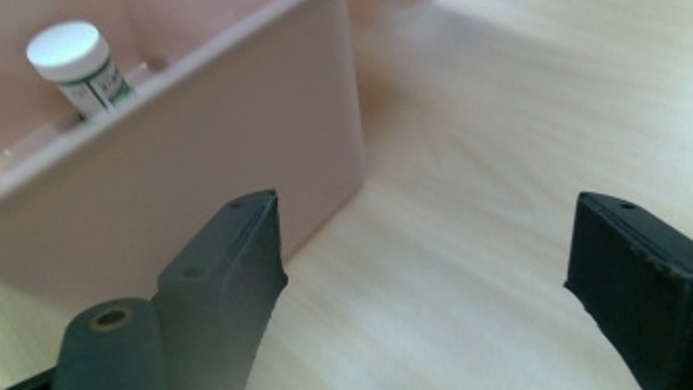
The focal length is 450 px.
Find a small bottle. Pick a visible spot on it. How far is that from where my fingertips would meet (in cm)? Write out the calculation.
Where the fingertips would meet: at (421, 226), depth: about 11.2 cm
Small bottle: at (67, 51), depth: about 25.6 cm
Ahead = object depth - fingertip depth = 25.6 - 11.2 = 14.4 cm
Right of the fingertips: about -18.9 cm
Down from the fingertips: about -8.9 cm
Total distance = sqrt(ahead^2 + right^2 + down^2) = sqrt(14.4^2 + (-18.9)^2 + (-8.9)^2) = 25.4 cm
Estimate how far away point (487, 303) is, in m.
0.210
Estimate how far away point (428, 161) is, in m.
0.261
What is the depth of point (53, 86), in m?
0.292
